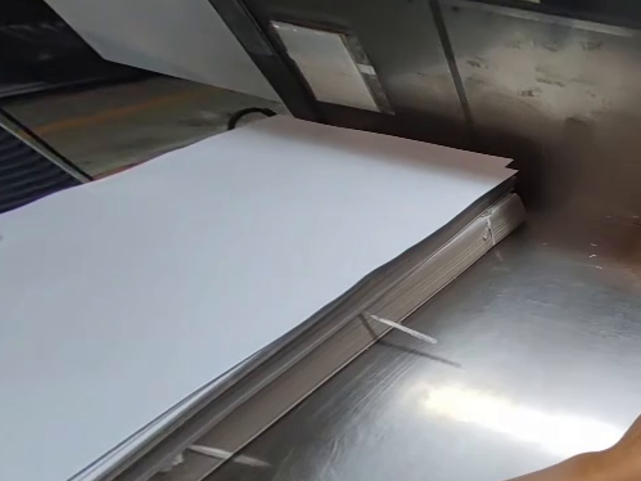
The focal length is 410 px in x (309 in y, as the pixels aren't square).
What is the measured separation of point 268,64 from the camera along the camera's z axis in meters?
0.75

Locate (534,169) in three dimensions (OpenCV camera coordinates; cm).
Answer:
(21.0, -13.8, 53.9)

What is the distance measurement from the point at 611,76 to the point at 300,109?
47.9 cm

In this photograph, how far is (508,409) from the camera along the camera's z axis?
33.4cm

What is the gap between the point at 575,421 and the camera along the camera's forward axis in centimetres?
29.5

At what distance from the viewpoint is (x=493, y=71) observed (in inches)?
19.21

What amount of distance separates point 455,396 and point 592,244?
0.29 m

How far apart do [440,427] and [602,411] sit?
13.6cm

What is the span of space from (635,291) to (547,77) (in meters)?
0.31

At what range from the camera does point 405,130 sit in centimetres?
66.6

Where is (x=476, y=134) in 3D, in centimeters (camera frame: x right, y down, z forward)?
(14.9, -18.7, 57.5)

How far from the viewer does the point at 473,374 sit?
1.256ft

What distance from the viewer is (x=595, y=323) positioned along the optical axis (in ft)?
1.22

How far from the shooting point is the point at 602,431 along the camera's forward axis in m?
0.28

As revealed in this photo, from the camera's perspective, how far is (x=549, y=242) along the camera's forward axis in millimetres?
514

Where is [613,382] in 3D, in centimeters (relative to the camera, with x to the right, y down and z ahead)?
(19.8, 15.7, 30.6)
